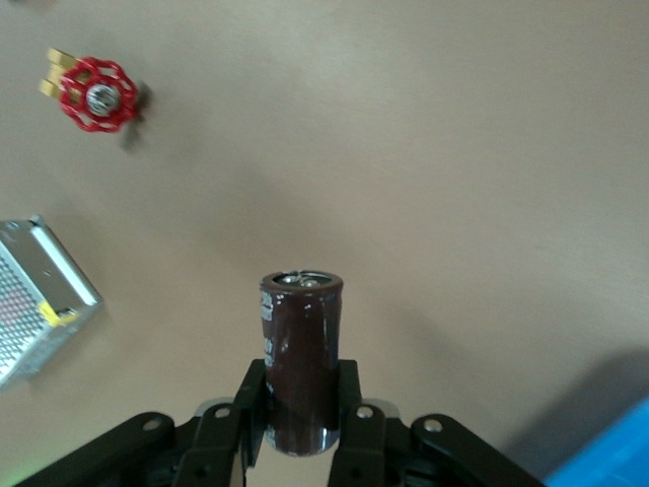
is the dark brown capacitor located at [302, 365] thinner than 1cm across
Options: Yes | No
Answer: No
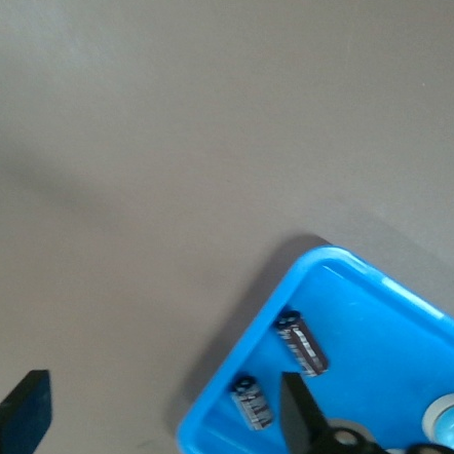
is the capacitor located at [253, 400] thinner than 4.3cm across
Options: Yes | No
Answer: Yes
